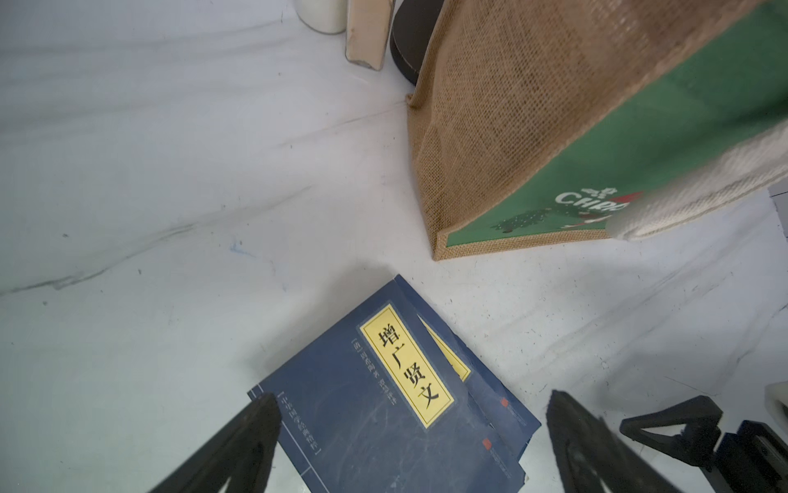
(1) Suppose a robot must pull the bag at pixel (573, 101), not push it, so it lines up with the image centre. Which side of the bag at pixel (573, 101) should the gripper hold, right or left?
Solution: left
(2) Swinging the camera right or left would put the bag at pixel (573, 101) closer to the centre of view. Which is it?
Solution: right
